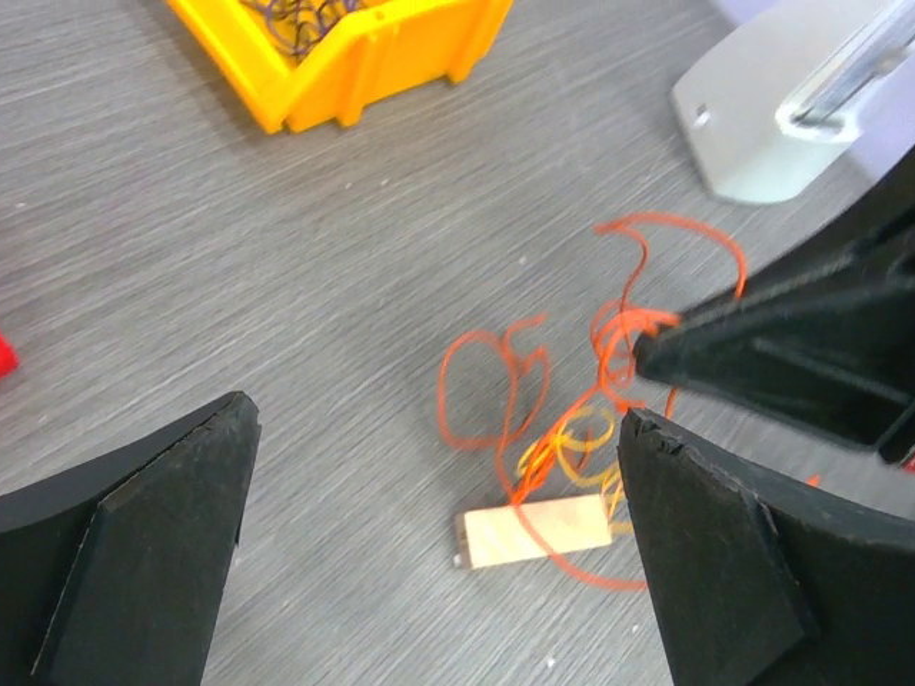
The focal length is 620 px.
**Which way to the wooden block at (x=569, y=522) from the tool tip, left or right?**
Right

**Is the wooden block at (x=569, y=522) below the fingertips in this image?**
Yep

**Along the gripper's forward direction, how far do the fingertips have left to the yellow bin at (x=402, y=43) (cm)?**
About 24.2 cm

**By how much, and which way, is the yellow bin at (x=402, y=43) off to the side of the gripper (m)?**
Left 0.021 m

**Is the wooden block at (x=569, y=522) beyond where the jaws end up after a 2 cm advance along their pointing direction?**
Yep

